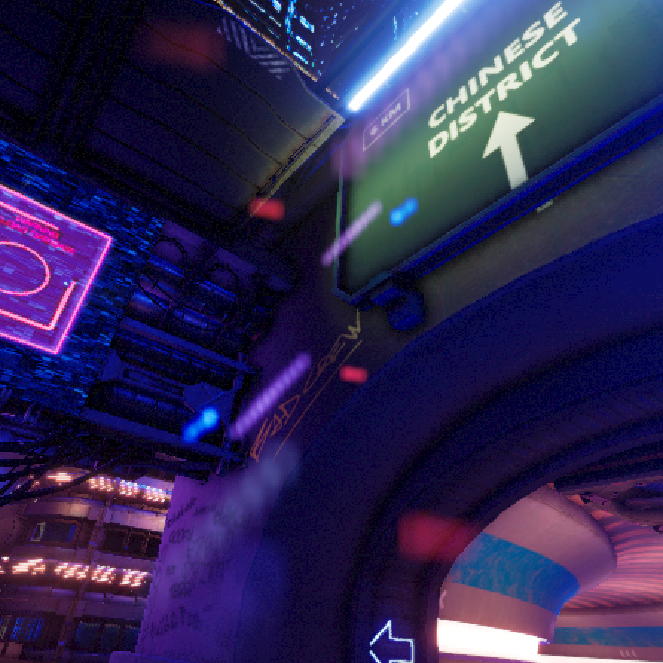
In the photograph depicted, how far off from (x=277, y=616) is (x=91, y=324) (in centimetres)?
664

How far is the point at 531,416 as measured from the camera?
28.8ft

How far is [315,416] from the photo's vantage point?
31.0 feet

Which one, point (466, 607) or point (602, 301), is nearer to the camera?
point (602, 301)

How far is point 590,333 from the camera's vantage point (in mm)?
7894

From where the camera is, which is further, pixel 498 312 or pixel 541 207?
pixel 498 312

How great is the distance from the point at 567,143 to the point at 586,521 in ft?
40.0

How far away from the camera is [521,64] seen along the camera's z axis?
24.9 feet

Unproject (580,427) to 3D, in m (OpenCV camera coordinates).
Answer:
(4.82, 1.83, 9.53)

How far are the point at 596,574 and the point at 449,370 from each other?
52.1 feet

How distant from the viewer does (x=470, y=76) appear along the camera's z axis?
8599 mm

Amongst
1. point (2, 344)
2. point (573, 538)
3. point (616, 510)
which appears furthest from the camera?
point (573, 538)

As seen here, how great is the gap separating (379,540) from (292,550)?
6.38ft

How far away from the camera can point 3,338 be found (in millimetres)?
8277

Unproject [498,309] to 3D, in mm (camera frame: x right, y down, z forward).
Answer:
(2575, -355, 7427)

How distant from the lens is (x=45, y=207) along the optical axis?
8844mm

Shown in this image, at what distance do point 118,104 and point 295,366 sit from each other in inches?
253

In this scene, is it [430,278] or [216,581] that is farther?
[216,581]

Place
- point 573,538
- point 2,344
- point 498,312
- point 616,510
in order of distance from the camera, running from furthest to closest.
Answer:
1. point 573,538
2. point 616,510
3. point 2,344
4. point 498,312

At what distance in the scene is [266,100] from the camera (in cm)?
854

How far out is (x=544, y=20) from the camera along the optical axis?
24.7 ft

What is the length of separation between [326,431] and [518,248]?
473 cm

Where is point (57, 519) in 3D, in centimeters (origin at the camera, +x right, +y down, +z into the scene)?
(-1631, 1108, 2847)
